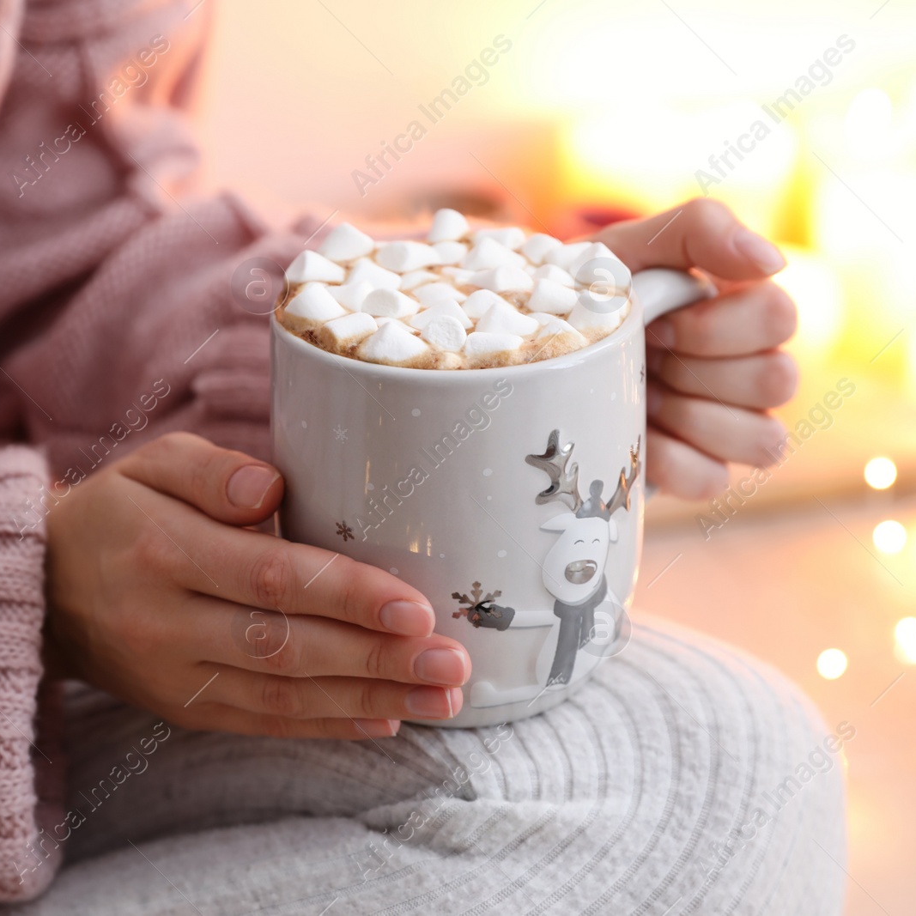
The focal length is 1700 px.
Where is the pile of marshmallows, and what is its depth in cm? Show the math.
Location: (456, 295)
Opposite edges: (288, 298), (626, 295)
Span in the image = √((626 - 288)² + (298 - 295)²) = 338 px
Physical span ≈ 8.1 cm
Distance from the camera = focal length · physical span / span in the image = 1700 · 8.1 / 338 = 40.7 cm
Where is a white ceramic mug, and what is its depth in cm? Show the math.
Location: (486, 494)
Opposite edges: (271, 349), (634, 584)
Span in the image = √((634 - 271)² + (584 - 349)²) = 432 px
Physical span ≈ 10.3 cm
Distance from the camera = focal length · physical span / span in the image = 1700 · 10.3 / 432 = 40.5 cm
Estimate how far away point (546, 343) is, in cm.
39.2
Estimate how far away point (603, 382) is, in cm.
39.9
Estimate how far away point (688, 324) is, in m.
0.476
